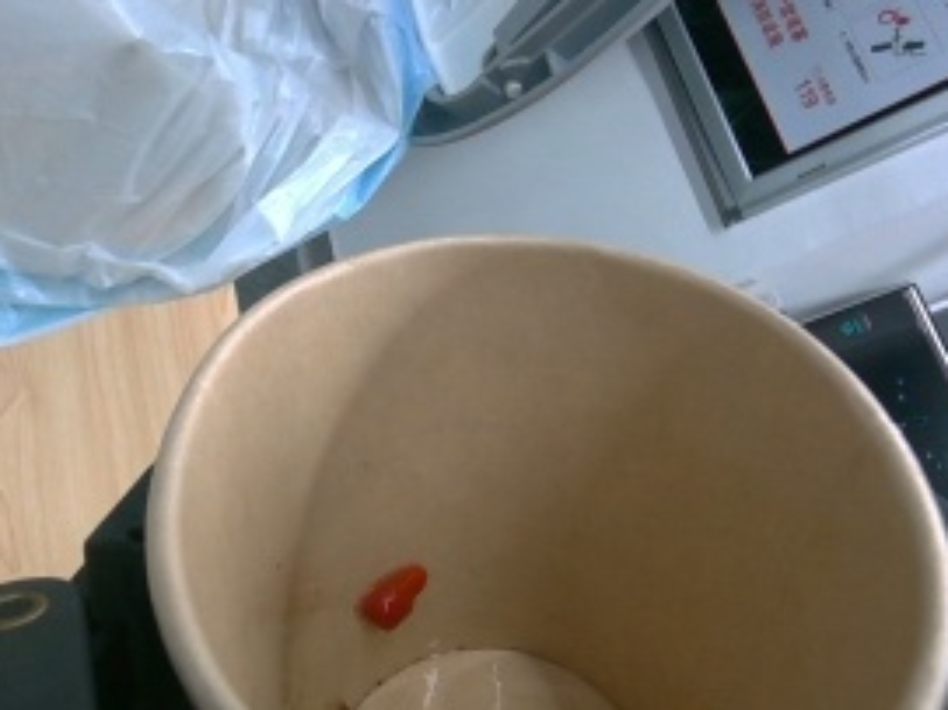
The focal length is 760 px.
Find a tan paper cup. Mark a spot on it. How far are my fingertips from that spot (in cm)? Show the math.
Where the fingertips would meet: at (498, 450), depth: about 11.2 cm
Tan paper cup: at (519, 414), depth: about 11.3 cm
Forward = object depth - fingertip depth = 11.3 - 11.2 = 0.1 cm
Right of the fingertips: about 0.3 cm
Down from the fingertips: about -0.5 cm
Total distance = sqrt(forward^2 + right^2 + down^2) = sqrt(0.1^2 + 0.3^2 + (-0.5)^2) = 0.6 cm
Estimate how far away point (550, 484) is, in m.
0.121
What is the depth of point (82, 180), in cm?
15.8
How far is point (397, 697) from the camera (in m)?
0.132
